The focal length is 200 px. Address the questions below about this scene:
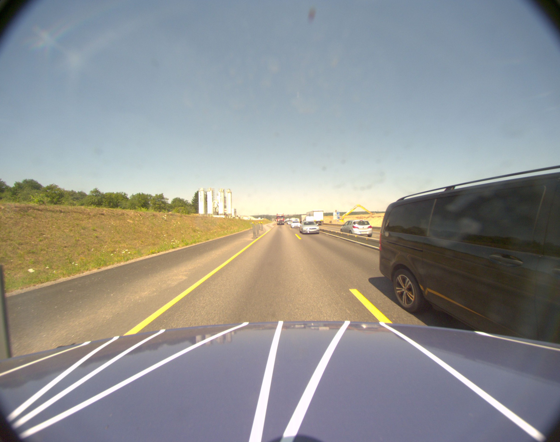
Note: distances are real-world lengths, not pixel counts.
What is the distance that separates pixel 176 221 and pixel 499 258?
26.5 meters

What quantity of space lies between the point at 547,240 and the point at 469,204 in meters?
1.24

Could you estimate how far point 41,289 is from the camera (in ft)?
19.3

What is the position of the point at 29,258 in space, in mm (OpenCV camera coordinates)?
(-10587, 1496, 8287)

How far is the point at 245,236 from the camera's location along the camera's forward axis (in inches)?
863

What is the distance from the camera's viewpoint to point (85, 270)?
796cm

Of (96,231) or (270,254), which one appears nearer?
(270,254)

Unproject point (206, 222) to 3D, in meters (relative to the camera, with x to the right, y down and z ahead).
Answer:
(-12.28, -0.13, 32.19)

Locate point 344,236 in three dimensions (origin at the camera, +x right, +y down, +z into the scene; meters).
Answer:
(4.65, 1.00, 14.36)

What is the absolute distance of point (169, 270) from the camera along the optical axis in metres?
7.16

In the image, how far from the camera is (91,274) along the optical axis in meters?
7.52

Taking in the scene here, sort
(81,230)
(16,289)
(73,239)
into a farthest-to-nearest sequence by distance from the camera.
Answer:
(81,230), (73,239), (16,289)

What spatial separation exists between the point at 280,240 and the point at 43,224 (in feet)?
45.9

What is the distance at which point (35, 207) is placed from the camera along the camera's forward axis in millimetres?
11148

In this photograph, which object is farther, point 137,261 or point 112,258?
point 112,258

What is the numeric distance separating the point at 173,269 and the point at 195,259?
168 centimetres

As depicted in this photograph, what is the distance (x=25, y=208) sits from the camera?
10581 mm

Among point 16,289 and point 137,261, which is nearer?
point 16,289

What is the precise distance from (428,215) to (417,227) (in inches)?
10.4

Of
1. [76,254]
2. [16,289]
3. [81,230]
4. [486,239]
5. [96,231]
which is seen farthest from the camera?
[96,231]

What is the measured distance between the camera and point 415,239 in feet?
9.44

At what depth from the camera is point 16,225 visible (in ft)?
30.9

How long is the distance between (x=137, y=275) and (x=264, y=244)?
8.18 m
